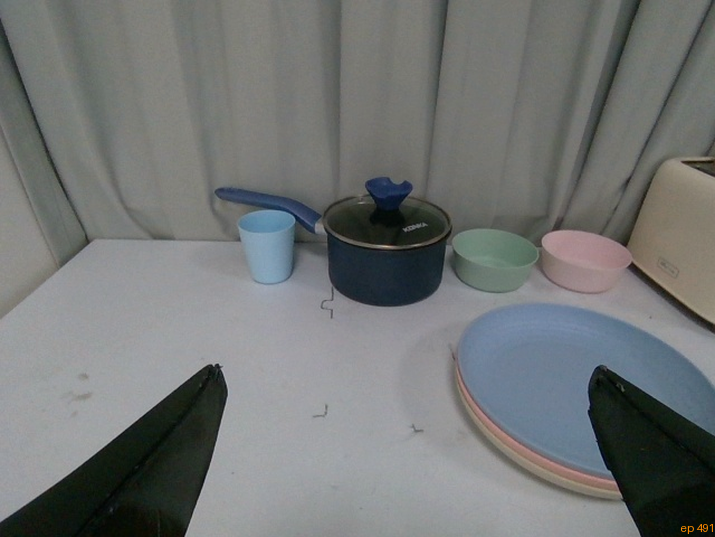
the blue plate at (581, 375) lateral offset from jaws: right by 8.9 inches
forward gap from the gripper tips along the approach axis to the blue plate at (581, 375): 10.7 inches
